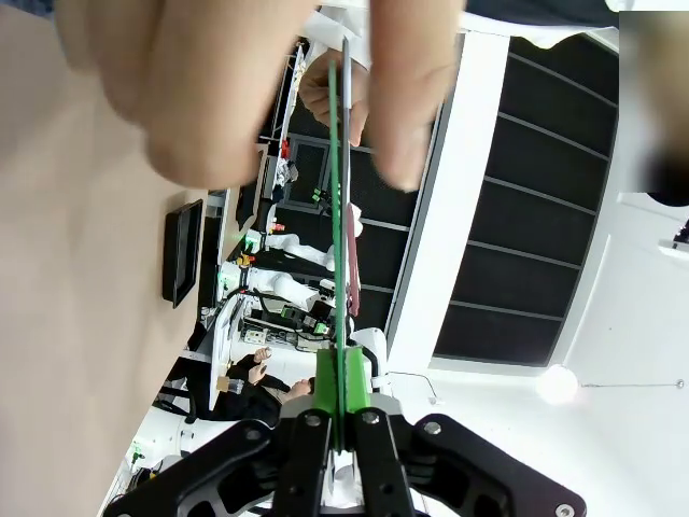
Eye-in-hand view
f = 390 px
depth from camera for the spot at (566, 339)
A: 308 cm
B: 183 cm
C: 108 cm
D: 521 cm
D

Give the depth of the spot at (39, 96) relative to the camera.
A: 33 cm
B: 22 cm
B

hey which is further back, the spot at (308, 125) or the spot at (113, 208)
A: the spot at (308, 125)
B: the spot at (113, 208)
A

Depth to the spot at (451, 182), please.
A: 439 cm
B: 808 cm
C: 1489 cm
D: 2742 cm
A

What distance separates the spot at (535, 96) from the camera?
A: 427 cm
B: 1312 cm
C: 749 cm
A

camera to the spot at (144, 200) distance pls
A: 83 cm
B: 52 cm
B

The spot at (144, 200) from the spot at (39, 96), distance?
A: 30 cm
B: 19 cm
A

